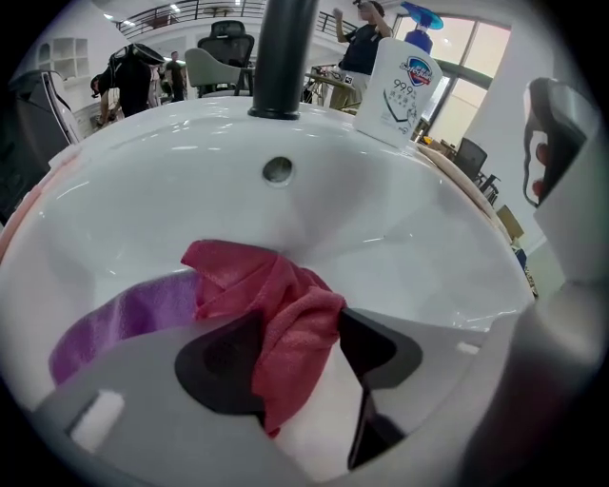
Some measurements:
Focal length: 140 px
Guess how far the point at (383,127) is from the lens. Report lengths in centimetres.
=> 11.9 cm
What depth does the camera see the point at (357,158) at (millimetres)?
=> 113 mm
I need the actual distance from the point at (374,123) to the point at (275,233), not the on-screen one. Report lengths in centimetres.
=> 16.1 cm
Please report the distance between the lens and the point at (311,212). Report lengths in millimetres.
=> 135 mm
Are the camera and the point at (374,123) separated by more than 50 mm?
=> yes
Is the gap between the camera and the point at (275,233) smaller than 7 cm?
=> no
